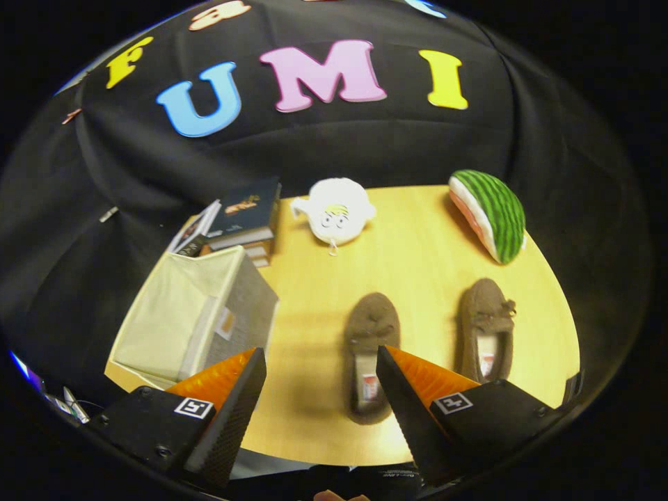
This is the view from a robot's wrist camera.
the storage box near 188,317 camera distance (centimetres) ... 39.1
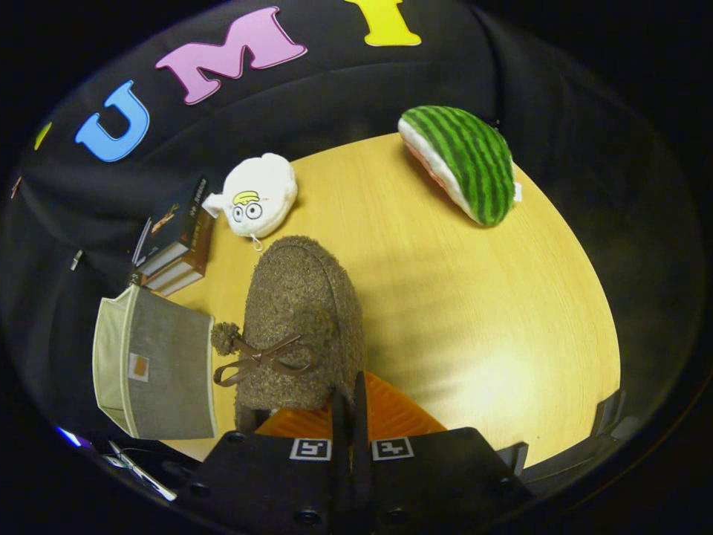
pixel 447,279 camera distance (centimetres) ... 31.1
